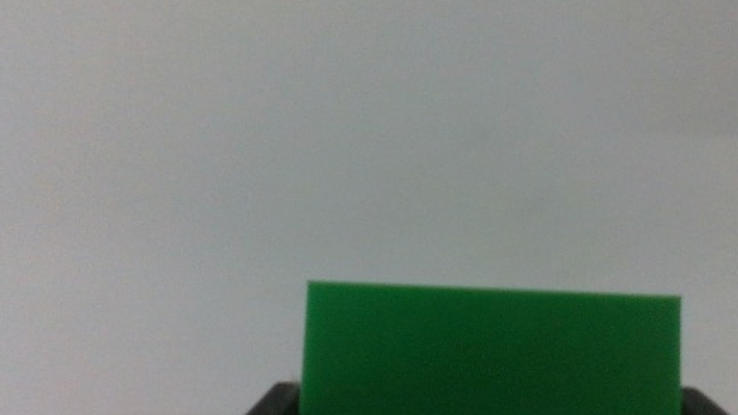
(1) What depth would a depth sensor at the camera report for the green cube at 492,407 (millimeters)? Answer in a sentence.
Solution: Looking through the camera, the green cube at 492,407 is about 98 millimeters away.
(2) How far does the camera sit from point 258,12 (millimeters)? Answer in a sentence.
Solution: From where the picture was taken, point 258,12 is about 356 millimeters away.
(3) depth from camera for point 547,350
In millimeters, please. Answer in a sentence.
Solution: The distance between the lens and point 547,350 is 98 millimeters.
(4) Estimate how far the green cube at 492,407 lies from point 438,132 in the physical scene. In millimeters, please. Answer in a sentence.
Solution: The distance from point 438,132 to the green cube at 492,407 is 242 millimeters.
